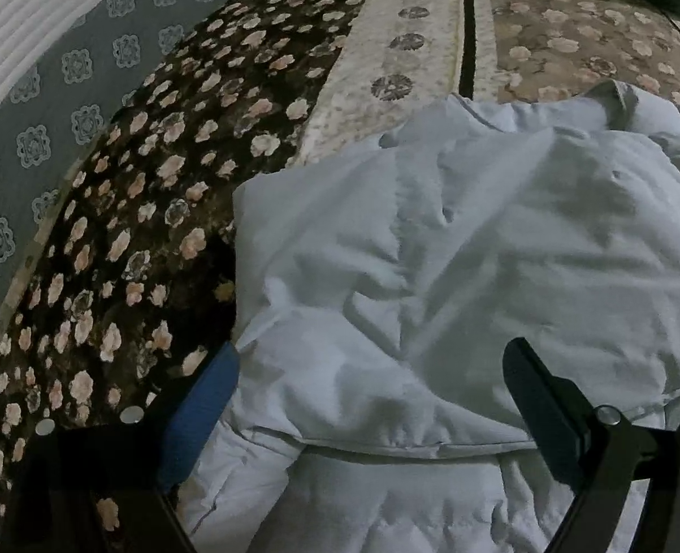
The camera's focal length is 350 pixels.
1. What's the distance from my viewpoint to the point at 130,85? Round it.
58cm
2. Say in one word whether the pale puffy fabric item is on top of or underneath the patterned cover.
On
3. in the picture how much farther away the floral bed seen at 267,75 is than the point at 334,552
Round it.
32cm
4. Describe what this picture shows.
A pale, puffy garment-like fabric item lies on a floral-patterned cover, with two dark gripper fingers reaching in from the bottom of the view.
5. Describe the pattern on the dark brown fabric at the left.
Scattered pale pinkish flowers
